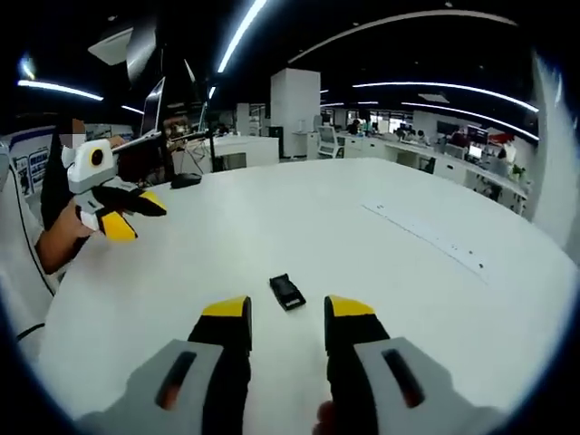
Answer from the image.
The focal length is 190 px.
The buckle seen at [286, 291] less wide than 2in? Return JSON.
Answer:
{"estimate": true}
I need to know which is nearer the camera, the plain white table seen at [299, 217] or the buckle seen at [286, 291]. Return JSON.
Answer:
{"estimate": "buckle"}
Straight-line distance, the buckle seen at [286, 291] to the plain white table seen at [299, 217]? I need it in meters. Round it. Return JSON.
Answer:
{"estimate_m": 0.16}
